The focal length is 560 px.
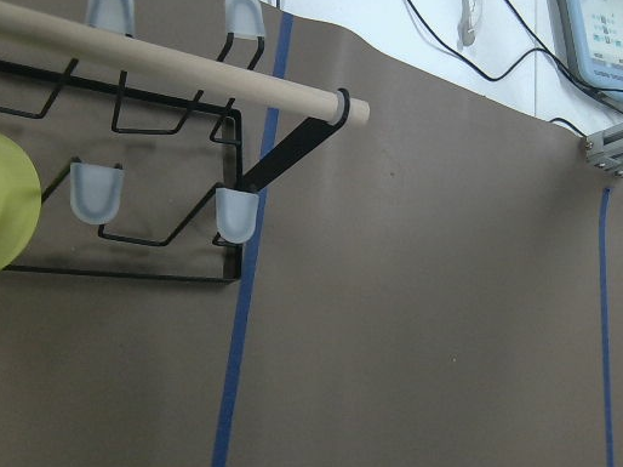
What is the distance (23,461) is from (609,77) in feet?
2.78

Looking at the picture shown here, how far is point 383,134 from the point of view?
20.07 inches

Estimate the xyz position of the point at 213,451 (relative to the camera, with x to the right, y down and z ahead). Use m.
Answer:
(-0.068, 0.152, 0.393)

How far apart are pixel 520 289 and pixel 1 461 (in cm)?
44.8

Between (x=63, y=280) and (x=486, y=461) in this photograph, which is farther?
(x=486, y=461)

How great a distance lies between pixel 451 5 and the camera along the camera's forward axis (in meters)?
0.73

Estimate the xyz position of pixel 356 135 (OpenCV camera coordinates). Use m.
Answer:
(0.040, -0.087, 0.496)

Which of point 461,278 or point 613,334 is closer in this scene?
point 461,278

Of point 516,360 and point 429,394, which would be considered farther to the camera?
point 516,360

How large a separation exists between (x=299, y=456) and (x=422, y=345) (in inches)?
5.55

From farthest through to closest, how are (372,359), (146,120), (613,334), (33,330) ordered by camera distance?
(613,334)
(372,359)
(146,120)
(33,330)

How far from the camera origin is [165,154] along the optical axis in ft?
1.37

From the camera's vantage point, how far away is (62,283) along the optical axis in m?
0.37

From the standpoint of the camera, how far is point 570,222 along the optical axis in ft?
1.95

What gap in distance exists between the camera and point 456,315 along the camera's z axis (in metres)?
0.51

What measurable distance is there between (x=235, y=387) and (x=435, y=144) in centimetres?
29.0

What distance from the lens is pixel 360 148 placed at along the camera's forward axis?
0.50 m

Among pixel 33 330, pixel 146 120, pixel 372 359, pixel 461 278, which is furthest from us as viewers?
pixel 461 278

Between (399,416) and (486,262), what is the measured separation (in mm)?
171

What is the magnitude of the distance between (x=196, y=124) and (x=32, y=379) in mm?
210

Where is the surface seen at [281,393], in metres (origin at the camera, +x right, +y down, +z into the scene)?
(-0.022, 0.120, 0.422)

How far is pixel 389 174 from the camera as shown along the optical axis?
1.654ft

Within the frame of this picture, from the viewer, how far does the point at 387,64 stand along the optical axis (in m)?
0.53
